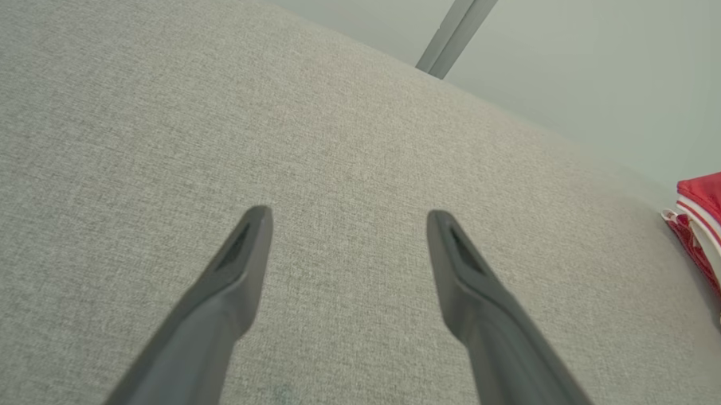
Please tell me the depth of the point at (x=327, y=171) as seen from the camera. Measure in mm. I'd say 233 millimetres.
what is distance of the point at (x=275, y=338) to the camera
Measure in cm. 16.0 centimetres or so.
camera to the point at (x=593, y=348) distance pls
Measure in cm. Maybe 24.1 centimetres.
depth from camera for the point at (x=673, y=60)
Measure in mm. About 745 millimetres from the camera.
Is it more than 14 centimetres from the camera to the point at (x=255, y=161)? yes
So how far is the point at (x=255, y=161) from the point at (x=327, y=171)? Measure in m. About 0.043 metres.
